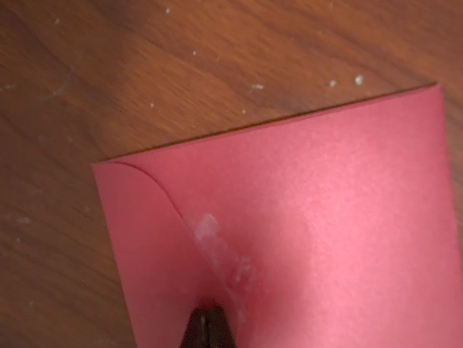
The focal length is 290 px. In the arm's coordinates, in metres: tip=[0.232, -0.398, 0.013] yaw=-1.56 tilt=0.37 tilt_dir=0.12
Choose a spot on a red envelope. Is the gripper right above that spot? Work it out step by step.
Red envelope: at (291, 220)
Going straight down, the gripper lands at: (210, 317)
Offset right in the image ≈ 0.026 m
Offset up in the image ≈ 0.032 m
Image right, in the arm's axes = (cos(yaw), sin(yaw)) = (cos(-1.56), sin(-1.56)) = (0.011, -1.000)
Image up, in the arm's axes = (-sin(yaw), cos(yaw)) = (1.000, 0.011)
Move = offset right × image right + offset up × image up = 0.026 × (0.011, -1.000) + 0.032 × (1.000, 0.011) = (0.032, -0.026) m
Goal = tip + move = (0.232, -0.398) + (0.032, -0.026) = (0.264, -0.424) m
Length of the move = √(0.032² + (-0.026)²) = 0.041 m
Lined up (within 0.02 m)? 0.041 ≥ 0.02, so no
